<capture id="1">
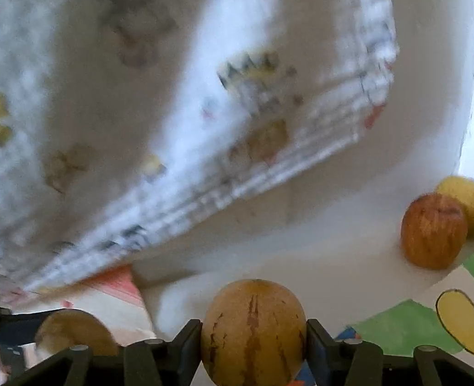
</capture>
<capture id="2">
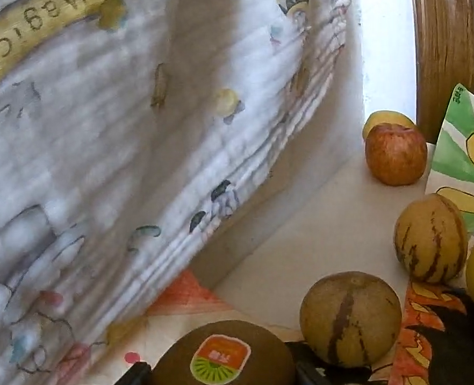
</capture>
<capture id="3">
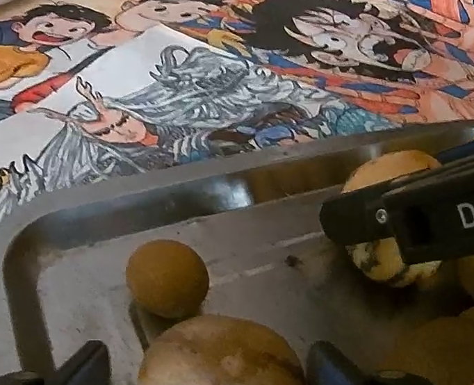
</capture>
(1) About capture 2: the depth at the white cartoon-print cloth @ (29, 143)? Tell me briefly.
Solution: Along the camera's viewing axis, the white cartoon-print cloth @ (29, 143) is 4.0 inches out.
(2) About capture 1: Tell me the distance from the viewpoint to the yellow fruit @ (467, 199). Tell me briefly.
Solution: The range from the camera to the yellow fruit @ (467, 199) is 11.0 inches.
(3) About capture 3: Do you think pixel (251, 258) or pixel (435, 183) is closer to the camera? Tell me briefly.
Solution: Looking at pixel (251, 258) and pixel (435, 183), what sits nearer the lens is pixel (435, 183).
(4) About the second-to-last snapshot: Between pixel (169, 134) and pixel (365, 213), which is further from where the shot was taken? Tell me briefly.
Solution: Between pixel (365, 213) and pixel (169, 134), the more distant from the lens is pixel (365, 213).
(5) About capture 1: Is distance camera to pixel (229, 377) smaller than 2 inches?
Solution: no
